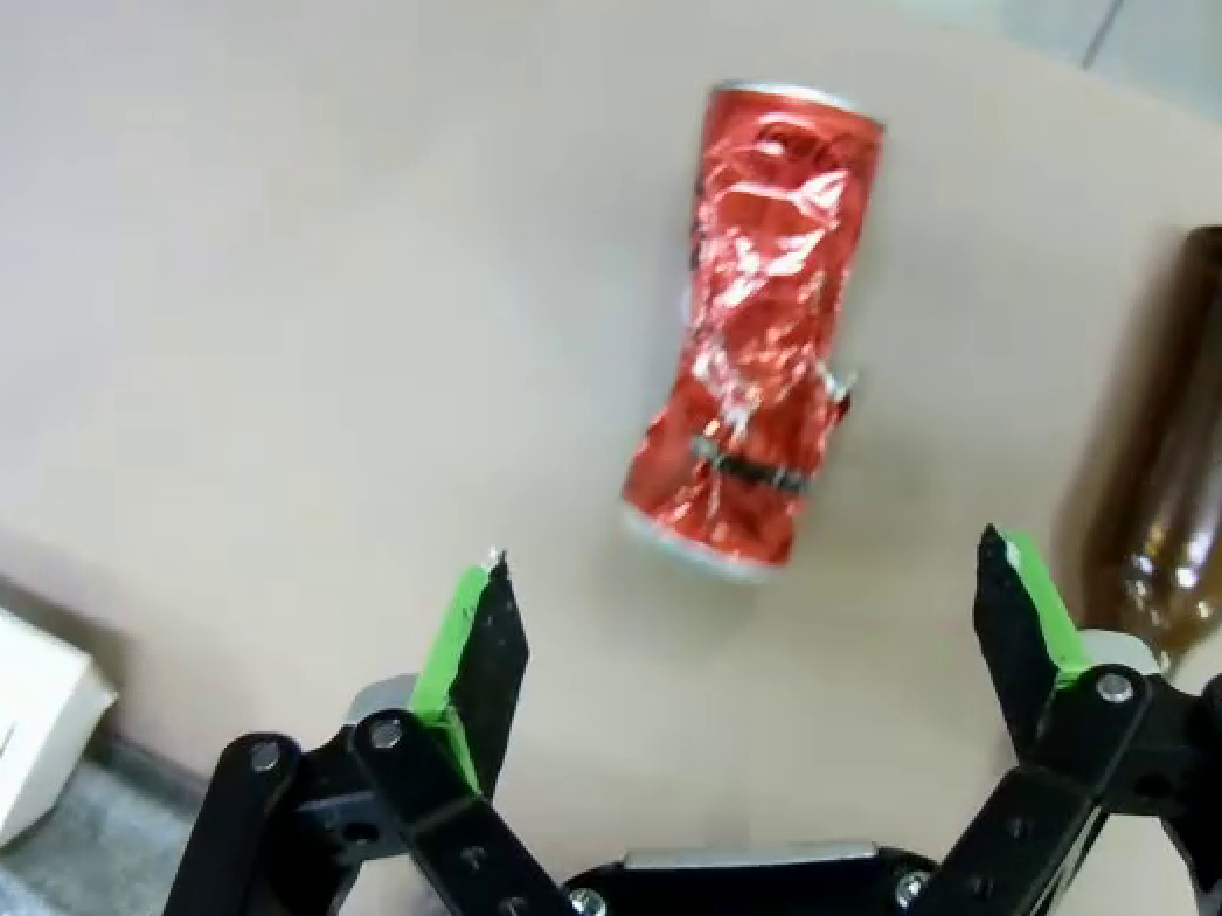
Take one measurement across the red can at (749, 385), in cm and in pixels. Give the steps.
Actual size ≈ 12.4 cm
Endpoints: (710, 563), (814, 93)
Size in pixels = √((814 - 710)² + (563 - 93)²) = 481 px
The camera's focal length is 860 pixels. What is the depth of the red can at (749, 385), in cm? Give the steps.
Distance from the camera = focal length × actual size / size in pixels = 860 × 12.4 / 481 = 22.2 cm
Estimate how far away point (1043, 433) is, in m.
0.257
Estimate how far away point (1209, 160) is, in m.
0.253
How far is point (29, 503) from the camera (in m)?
0.274
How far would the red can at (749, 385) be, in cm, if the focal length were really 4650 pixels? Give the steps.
Distance from the camera = focal length × actual size / size in pixels = 4650 × 12.4 / 481 = 119.9 cm
